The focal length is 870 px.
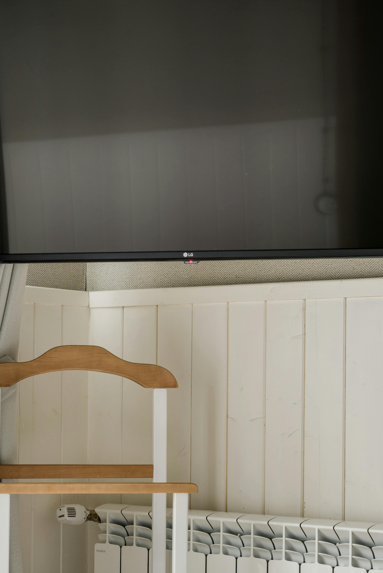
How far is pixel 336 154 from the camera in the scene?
6.48 ft

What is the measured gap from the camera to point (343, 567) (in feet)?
6.72

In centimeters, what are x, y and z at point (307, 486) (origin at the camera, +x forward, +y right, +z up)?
(226, 31, -53)

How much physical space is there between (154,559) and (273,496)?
386 mm

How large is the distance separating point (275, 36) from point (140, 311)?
0.90 metres

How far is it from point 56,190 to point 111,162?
151 mm

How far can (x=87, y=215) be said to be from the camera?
6.89 ft

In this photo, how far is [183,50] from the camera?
206 cm

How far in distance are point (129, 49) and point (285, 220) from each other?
54cm

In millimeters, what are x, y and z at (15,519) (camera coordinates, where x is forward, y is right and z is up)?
(2147, -444, -589)

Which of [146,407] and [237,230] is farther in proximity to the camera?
[146,407]

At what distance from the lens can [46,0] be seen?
2113mm

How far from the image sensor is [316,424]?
226 centimetres

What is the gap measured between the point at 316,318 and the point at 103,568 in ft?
3.03

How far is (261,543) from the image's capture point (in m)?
2.17

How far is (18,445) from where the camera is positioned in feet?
7.69

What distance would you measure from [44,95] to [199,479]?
1.11 metres

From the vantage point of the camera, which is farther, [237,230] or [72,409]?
[72,409]

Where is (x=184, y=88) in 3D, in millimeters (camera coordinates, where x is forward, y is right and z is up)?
(2057, -16, 452)

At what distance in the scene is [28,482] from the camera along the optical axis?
2.11 metres
